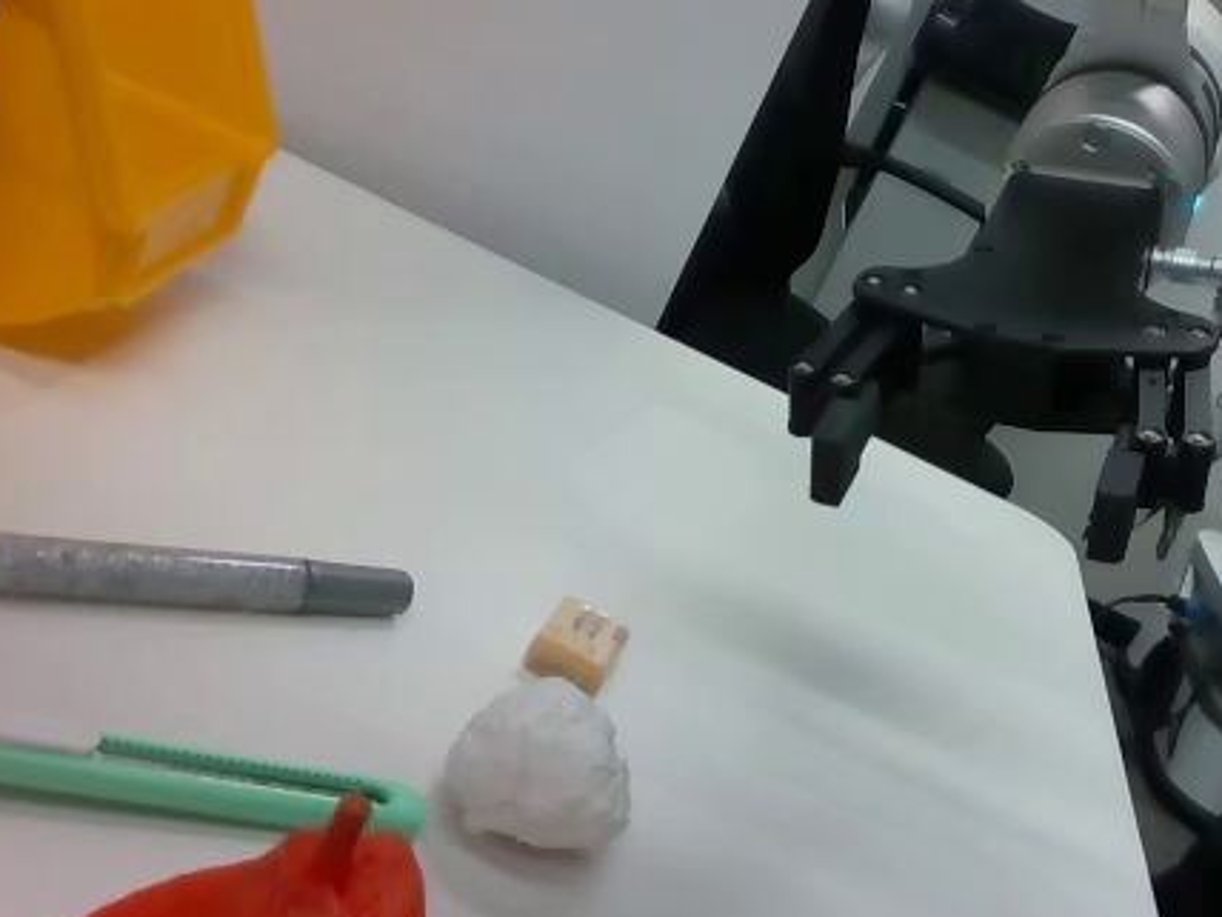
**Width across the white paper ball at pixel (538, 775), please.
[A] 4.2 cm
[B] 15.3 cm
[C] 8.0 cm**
[A]

